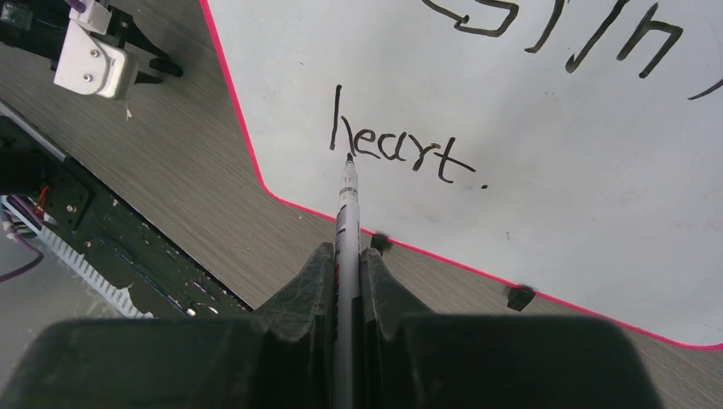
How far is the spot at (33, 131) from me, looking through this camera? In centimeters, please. Estimated at 51.3 centimeters.
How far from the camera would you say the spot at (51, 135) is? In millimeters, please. It's roughly 507 millimeters from the lens.
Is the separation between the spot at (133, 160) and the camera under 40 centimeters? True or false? False
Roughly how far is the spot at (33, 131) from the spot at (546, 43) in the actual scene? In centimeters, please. approx 64.4 centimeters
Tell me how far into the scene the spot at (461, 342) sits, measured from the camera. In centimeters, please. Roughly 3.3 centimeters from the viewpoint.
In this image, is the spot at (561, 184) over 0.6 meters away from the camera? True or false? False
